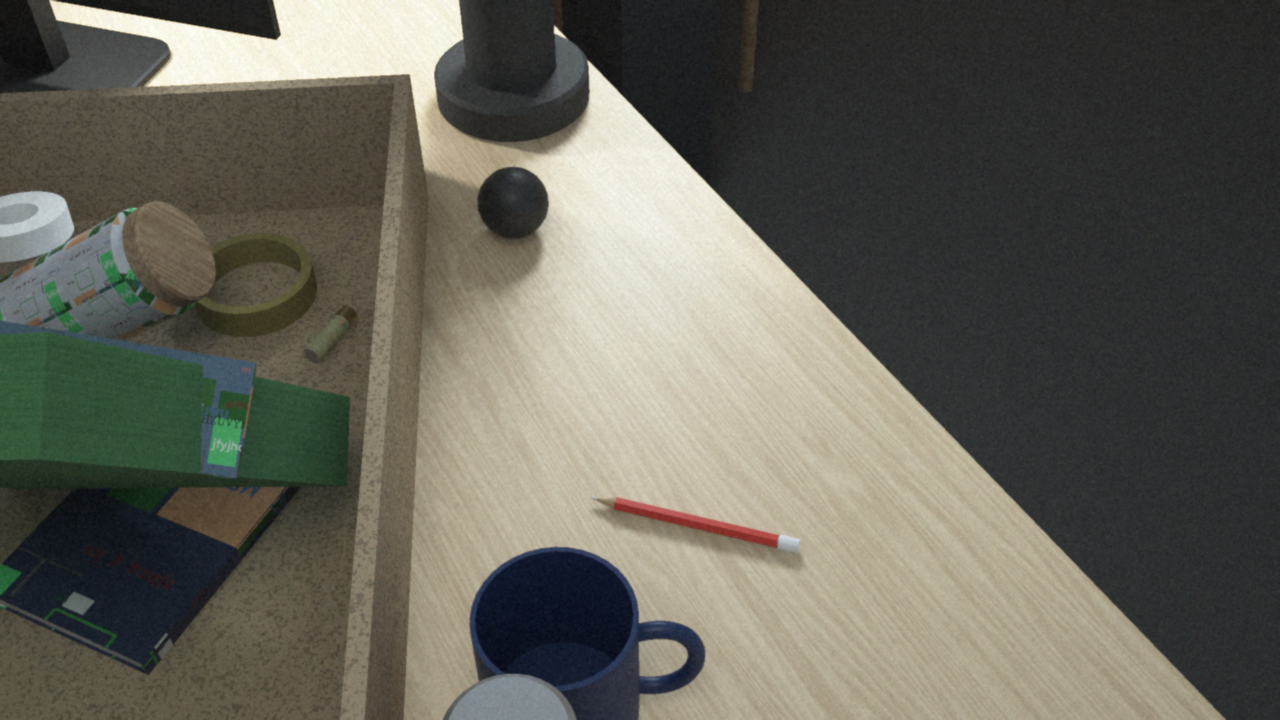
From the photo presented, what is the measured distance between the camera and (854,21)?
9.052 feet

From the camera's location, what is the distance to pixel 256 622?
2.594ft

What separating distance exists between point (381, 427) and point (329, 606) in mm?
132

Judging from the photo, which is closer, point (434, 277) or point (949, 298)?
point (434, 277)

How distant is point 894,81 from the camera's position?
2603 mm

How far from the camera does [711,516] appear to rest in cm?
85.0

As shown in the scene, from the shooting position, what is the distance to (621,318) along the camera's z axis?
98.0 centimetres

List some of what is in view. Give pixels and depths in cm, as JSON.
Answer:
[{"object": "book", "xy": [134, 563], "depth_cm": 80.6}, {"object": "jar", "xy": [114, 276], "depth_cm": 84.4}]

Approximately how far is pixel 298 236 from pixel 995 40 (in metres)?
2.031

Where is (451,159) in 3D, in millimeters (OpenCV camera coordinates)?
(-162, -173, 1117)

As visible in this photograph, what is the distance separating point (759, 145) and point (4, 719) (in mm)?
1909

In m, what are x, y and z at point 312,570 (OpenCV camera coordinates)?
(-0.206, 0.132, 0.817)

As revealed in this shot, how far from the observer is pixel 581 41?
2.115 meters

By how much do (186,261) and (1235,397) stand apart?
65.75 inches

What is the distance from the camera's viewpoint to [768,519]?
2.783 ft

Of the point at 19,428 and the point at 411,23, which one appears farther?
the point at 411,23

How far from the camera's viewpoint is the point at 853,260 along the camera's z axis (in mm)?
2227
